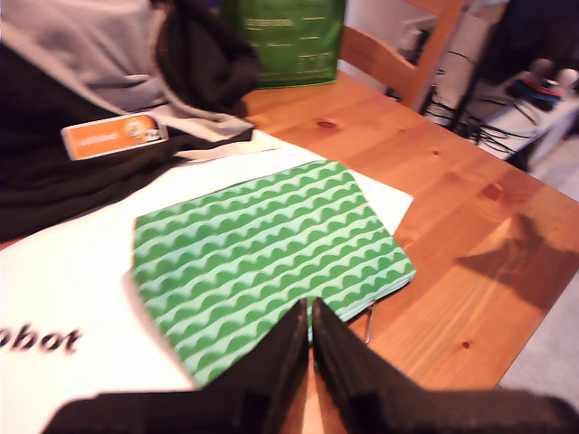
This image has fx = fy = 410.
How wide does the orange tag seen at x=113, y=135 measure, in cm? approximately 3.8 cm
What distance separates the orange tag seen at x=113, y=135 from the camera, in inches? approximately 17.7 in
